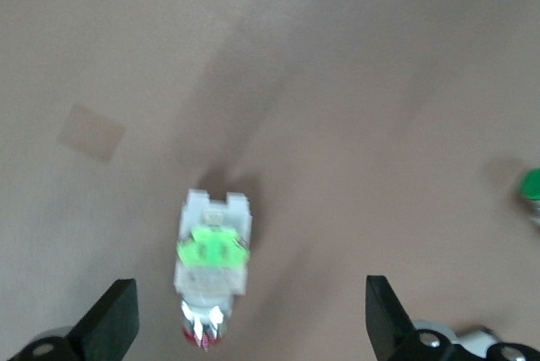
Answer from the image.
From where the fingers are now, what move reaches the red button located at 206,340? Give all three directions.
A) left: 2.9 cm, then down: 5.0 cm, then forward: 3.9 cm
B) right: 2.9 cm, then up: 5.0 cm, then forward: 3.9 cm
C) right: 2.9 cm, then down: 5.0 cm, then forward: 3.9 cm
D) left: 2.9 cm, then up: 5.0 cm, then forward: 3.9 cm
A) left: 2.9 cm, then down: 5.0 cm, then forward: 3.9 cm
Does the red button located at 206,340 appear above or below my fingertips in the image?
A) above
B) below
B) below
